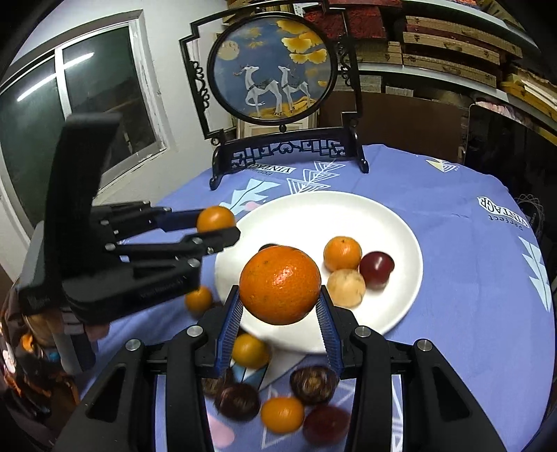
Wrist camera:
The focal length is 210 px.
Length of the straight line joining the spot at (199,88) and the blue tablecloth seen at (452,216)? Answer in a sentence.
The distance is about 61.8 cm.
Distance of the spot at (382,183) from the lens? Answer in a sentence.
It's 40.9 cm away.
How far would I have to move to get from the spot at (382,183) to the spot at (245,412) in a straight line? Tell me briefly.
roughly 45.3 cm
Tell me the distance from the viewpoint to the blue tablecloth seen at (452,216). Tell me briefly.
Estimated at 28.8 cm.
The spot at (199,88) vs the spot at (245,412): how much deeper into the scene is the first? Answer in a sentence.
The spot at (199,88) is 27.9 cm farther back.
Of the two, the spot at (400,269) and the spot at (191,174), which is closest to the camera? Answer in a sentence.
Pretty sure it's the spot at (400,269).
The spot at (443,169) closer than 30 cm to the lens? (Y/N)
N
